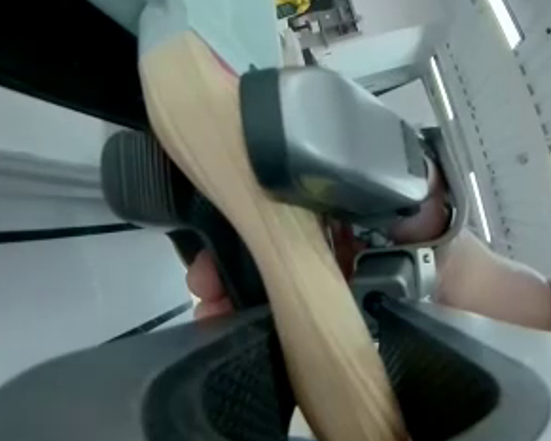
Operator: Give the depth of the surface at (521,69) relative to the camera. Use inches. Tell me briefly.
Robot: From where the picture was taken, the surface at (521,69) is about 82.0 in away.
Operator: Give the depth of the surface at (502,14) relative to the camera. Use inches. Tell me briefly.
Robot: From where the picture was taken, the surface at (502,14) is about 61.1 in away.
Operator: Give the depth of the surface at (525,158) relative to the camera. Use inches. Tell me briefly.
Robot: From where the picture was taken, the surface at (525,158) is about 104.4 in away.
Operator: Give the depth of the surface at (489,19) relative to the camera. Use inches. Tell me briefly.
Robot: From where the picture was taken, the surface at (489,19) is about 90.2 in away.
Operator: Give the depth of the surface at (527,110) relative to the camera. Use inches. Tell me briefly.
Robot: From where the picture was taken, the surface at (527,110) is about 89.9 in away.
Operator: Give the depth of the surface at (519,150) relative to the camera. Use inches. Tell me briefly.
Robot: From where the picture was taken, the surface at (519,150) is about 108.4 in away.
